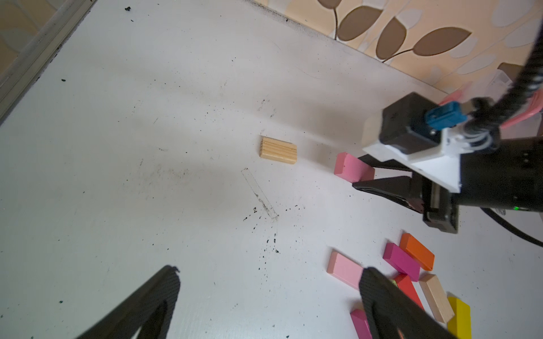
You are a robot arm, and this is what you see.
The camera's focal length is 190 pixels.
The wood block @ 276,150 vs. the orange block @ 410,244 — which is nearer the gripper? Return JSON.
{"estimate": "wood block"}
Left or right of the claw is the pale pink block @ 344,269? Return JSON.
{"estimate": "right"}
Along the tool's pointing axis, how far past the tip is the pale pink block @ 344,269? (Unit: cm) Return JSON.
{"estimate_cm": 12.1}
